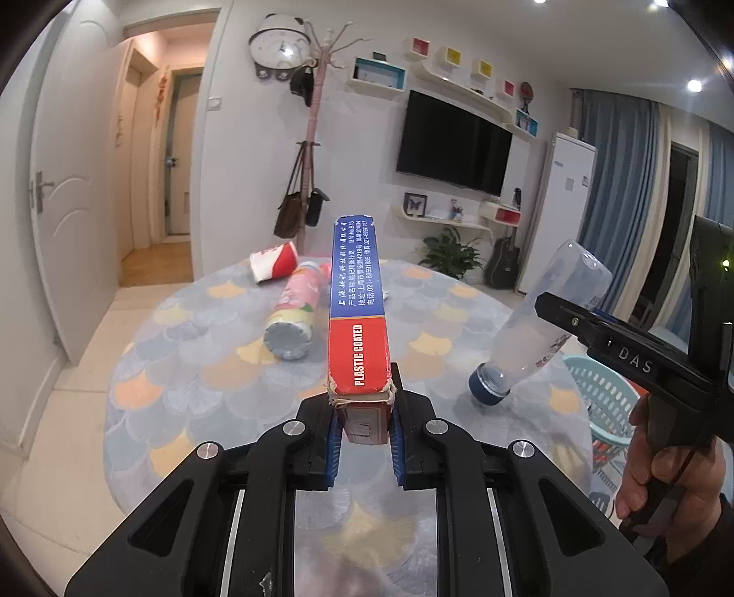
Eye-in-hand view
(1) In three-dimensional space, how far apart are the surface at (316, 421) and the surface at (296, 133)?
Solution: Approx. 1.83 m
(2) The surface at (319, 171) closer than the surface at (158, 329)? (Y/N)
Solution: N
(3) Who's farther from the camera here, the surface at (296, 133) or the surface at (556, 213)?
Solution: The surface at (556, 213)
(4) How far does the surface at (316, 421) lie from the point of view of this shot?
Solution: Approx. 0.08 m
